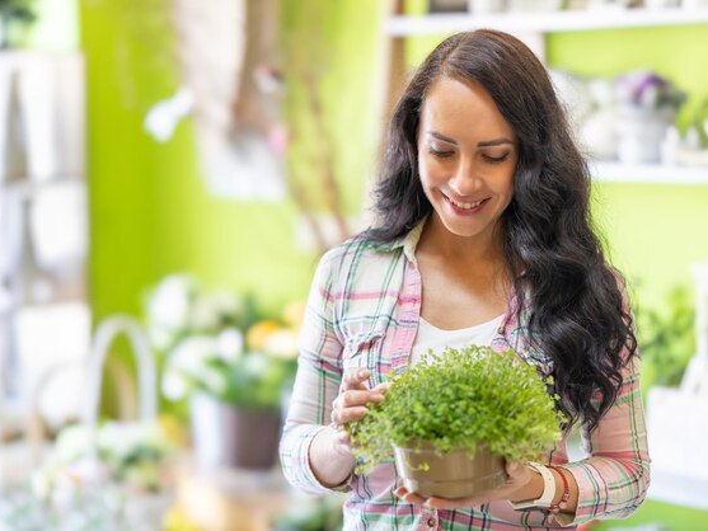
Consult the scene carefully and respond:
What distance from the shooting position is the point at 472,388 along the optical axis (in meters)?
1.27

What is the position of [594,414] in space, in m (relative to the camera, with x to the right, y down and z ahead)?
(0.29, 0.18, 1.45)

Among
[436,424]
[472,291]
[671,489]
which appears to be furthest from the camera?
[671,489]

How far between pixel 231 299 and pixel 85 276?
0.68 m

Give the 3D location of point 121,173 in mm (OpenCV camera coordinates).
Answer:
(-943, -374, 4783)

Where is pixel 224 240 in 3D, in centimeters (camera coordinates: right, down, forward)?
(-51, -10, 461)

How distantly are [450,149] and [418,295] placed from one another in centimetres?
20

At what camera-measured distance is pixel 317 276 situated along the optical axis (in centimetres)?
160

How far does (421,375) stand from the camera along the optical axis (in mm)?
1312

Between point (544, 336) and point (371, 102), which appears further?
point (371, 102)

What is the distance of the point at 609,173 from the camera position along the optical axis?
307 cm

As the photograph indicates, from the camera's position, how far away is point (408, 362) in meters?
1.47

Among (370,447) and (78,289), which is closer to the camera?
(370,447)

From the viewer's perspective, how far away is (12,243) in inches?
172

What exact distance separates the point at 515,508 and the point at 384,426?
0.23 meters

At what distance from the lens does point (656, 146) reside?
300cm

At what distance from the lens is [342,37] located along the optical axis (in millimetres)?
4078

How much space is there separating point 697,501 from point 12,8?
3082mm

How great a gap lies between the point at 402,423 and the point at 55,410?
11.9 ft

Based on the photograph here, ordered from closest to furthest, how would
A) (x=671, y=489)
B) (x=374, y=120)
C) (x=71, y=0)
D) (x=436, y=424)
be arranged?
(x=436, y=424), (x=671, y=489), (x=374, y=120), (x=71, y=0)

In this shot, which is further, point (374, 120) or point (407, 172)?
point (374, 120)

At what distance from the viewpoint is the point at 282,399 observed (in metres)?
4.11

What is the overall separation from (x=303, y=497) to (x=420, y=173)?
2.34 meters
